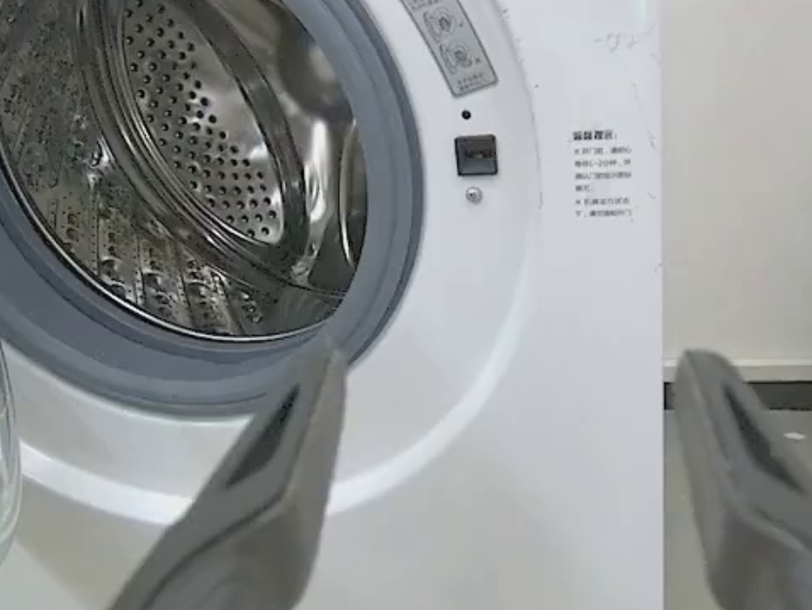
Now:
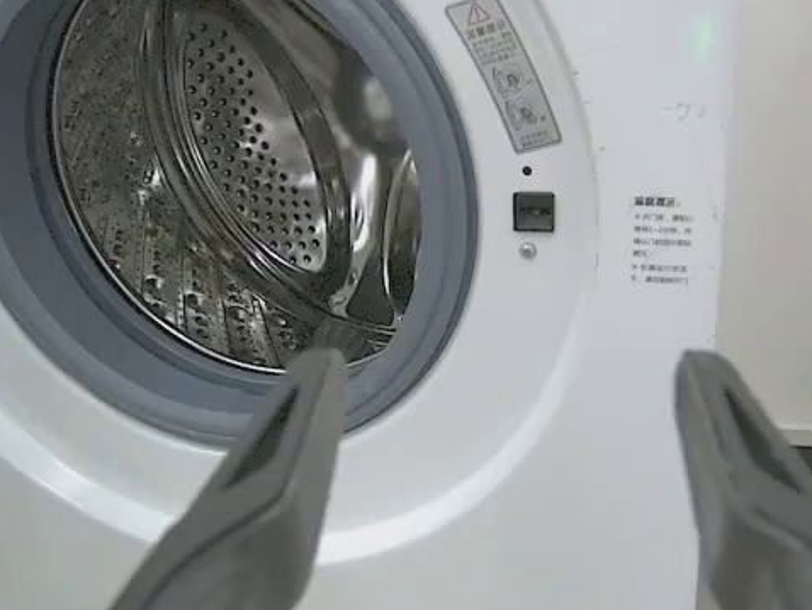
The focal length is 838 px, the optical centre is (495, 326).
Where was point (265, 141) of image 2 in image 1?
[213, 115]
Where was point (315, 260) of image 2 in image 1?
[273, 232]
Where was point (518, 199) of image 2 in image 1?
[460, 144]
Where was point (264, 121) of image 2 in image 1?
[209, 95]
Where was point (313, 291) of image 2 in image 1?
[273, 263]
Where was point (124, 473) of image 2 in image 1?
[86, 447]
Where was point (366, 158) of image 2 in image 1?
[315, 125]
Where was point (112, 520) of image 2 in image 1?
[86, 498]
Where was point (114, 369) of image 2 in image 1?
[74, 347]
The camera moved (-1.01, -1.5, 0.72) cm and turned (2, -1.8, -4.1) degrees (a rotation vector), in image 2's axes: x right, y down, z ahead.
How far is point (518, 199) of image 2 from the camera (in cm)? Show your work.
Same point in image 1: (460, 144)
Lens distortion: small
Corrected for the turn = (460, 144) rotated by (-2, 1.8, 4.1) degrees = (498, 173)
Parallax in y = 173 − 199 = -26 px
Pixels from centre = 173 − 326 = -153 px
Depth = (focal length × move down − pixels from centre × move ahead) ÷ parallax = (838 × (-1.5) − (-153) × 0.72) ÷ (-26) = (-1257 − (-110.16)) ÷ (-26) = -1146.84 ÷ (-26) = 44.1 cm
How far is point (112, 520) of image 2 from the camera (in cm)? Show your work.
Same point in image 1: (86, 498)
Lens distortion: small
Corrected for the turn = (86, 498) rotated by (-2, 1.8, 4.1) degrees = (103, 497)
Parallax in y = 497 − 520 = -23 px
Pixels from centre = 497 − 326 = 171 px
Depth = (focal length × move down − pixels from centre × move ahead) ÷ parallax = (838 × (-1.5) − 171 × 0.72) ÷ (-23) = (-1257 − 123.12) ÷ (-23) = -1380.12 ÷ (-23) = 60.0 cm
